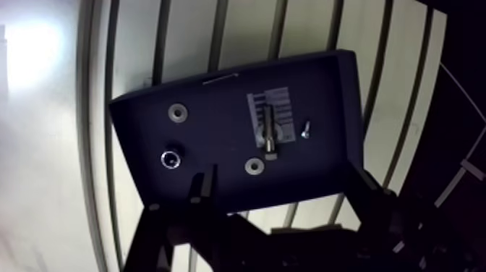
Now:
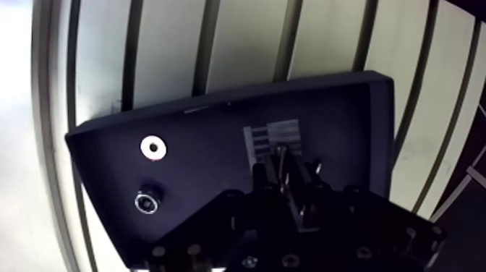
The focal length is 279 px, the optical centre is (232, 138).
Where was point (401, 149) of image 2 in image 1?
[371, 113]
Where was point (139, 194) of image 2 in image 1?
[166, 151]
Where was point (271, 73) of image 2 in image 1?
[266, 54]
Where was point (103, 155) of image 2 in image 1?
[136, 121]
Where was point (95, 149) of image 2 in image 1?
[129, 116]
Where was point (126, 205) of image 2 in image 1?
[153, 162]
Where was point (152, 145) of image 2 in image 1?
[176, 111]
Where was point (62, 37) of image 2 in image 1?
[103, 29]
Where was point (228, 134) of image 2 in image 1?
[235, 100]
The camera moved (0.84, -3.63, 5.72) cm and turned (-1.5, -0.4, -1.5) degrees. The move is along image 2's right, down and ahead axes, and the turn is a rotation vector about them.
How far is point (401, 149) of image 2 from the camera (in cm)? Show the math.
In image 1: (371, 113)
Lens distortion: too large to triangulate
Depth ≈ 18.4 cm
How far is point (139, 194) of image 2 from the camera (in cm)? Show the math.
In image 1: (166, 151)
Lens distortion: too large to triangulate
Depth ≈ 19.1 cm
